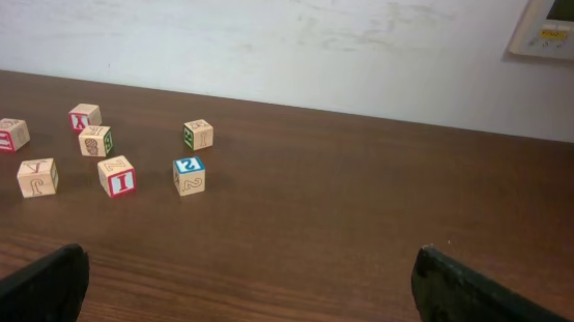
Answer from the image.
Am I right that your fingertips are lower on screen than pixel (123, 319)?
No.
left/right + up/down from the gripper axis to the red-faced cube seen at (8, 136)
Left 0.305m, down 0.099m.
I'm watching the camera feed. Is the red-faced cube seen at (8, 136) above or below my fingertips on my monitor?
Above.
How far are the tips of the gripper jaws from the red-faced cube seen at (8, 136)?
0.445m.
